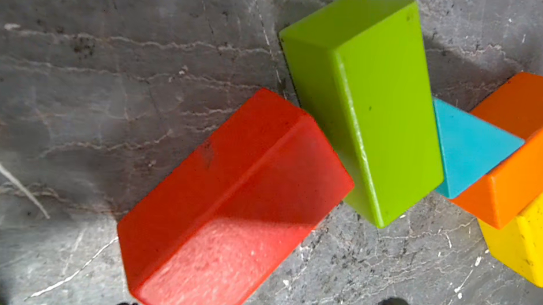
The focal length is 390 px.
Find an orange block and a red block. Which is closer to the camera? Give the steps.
Orange block: pixel (539, 106), depth: about 15.6 cm
Red block: pixel (212, 231), depth: about 9.4 cm
Comparison: 9.4 < 15.6
Answer: red block
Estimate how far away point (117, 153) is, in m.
0.11
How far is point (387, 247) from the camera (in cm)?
17.3
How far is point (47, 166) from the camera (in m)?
0.10
